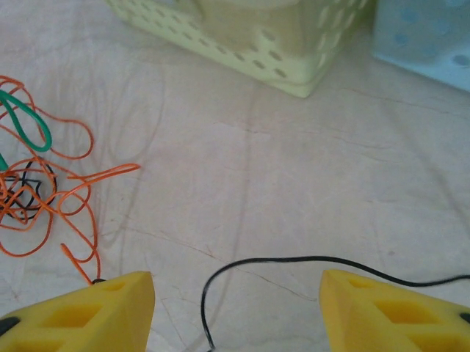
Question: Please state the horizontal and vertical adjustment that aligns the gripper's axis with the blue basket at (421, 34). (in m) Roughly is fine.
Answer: The sideways and vertical offset from the gripper's axis to the blue basket at (421, 34) is 0.09 m right and 0.07 m up.

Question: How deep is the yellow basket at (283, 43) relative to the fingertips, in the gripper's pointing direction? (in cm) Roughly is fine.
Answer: 7 cm from the fingertips.

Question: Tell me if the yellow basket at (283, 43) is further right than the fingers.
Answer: yes

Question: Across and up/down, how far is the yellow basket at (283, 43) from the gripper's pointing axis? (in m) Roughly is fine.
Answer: To line the gripper up with the yellow basket at (283, 43) in its own frame, it should move 0.02 m right and 0.07 m up.

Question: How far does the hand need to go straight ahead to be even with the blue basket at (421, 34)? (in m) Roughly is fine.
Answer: About 0.08 m along the axis.

